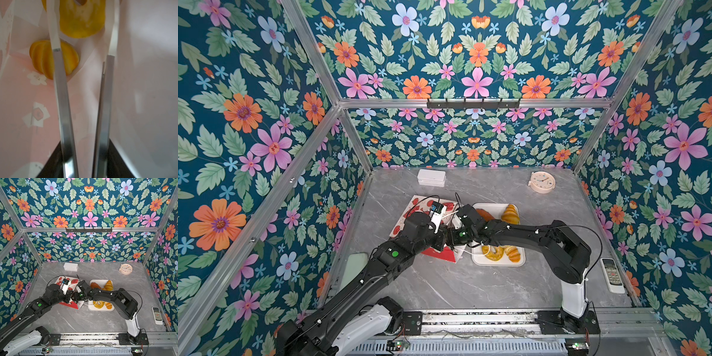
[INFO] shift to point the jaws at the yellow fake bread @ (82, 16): left: 1 mm, up: 104 mm
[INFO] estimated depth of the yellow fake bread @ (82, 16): 124 mm
